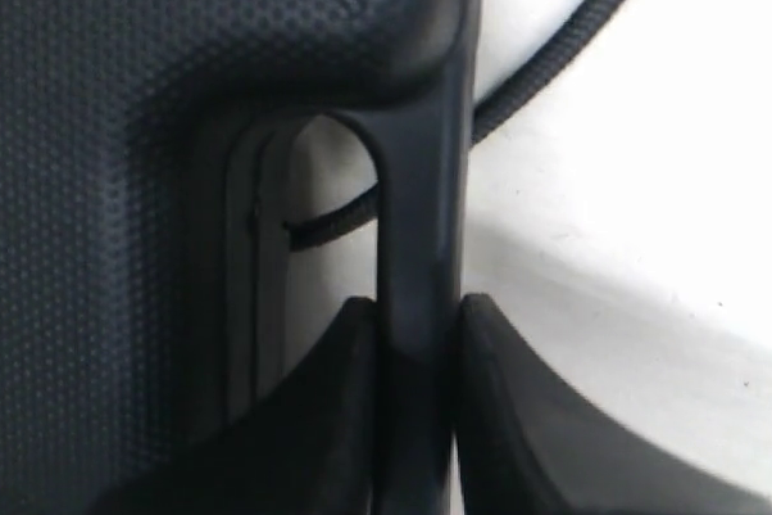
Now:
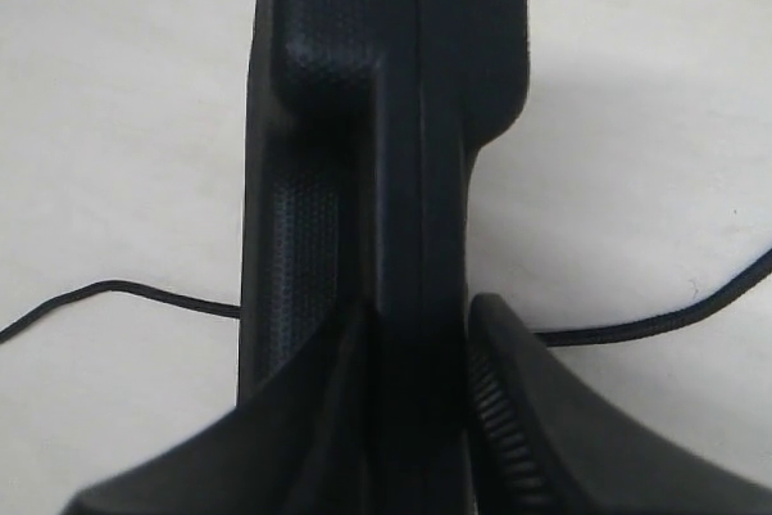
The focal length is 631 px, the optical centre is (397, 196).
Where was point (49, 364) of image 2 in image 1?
out of view
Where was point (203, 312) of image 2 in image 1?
out of view
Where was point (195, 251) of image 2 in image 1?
out of view
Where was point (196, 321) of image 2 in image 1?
out of view
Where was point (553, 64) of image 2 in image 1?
out of view
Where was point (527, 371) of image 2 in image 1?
on the gripper
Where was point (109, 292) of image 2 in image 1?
out of view
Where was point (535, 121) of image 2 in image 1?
out of view
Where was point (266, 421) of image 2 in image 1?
on the gripper
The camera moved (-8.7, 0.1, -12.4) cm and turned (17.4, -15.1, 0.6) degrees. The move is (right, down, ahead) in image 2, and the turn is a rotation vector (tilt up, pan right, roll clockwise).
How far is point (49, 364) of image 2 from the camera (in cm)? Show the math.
In image 1: out of view, so can't triangulate
Depth: about 40.6 cm
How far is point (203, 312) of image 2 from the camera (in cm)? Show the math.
In image 1: out of view, so can't triangulate
Depth: about 36.7 cm
